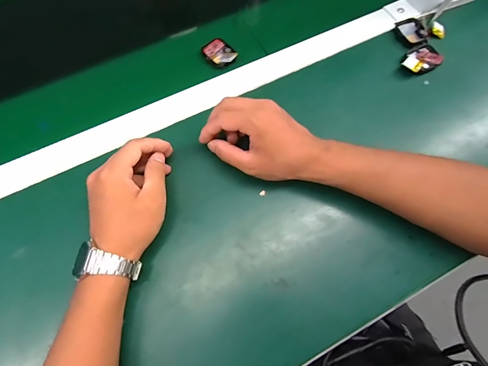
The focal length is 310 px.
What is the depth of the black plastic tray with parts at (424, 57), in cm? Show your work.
Edge pixels: (403, 68), (434, 48)
Real size ≈ 5.0 cm
Size in the image = √((434 - 403)² + (68 - 48)²) = 37 px
Depth = focal length × real size / size in the image = 310 × 5.0 / 37 = 41.9 cm
